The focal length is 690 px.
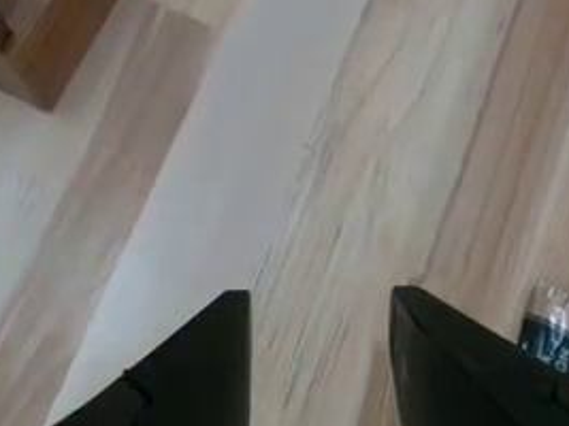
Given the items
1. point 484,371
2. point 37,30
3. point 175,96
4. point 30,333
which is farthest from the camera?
point 175,96

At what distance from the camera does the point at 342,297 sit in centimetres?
23.8

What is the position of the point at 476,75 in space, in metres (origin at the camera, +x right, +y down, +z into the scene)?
(0.071, -0.051, 0.259)

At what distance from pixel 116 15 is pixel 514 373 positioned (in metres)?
0.21

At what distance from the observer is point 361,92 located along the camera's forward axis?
0.830 feet

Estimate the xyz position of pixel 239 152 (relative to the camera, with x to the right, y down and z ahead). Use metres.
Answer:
(-0.016, -0.022, 0.244)

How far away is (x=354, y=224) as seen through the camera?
244mm

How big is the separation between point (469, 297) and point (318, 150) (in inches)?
2.90

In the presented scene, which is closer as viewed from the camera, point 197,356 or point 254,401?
point 197,356

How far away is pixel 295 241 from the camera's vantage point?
0.24 m

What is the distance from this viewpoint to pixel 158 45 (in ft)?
0.81

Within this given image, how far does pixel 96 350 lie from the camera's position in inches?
8.91

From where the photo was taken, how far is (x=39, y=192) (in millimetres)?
234

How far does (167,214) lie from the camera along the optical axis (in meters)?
0.24

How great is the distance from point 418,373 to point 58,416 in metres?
0.17

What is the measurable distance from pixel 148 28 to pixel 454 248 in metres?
0.14

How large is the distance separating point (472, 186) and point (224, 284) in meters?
0.10

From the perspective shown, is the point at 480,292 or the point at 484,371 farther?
the point at 480,292

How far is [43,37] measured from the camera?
0.670 ft

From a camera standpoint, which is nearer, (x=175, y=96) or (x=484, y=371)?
(x=484, y=371)

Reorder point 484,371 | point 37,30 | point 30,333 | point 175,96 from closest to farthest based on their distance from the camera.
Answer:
point 484,371
point 37,30
point 30,333
point 175,96

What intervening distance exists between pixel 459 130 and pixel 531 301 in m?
0.07

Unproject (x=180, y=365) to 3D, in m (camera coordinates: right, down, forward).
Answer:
(-0.012, 0.017, 0.078)
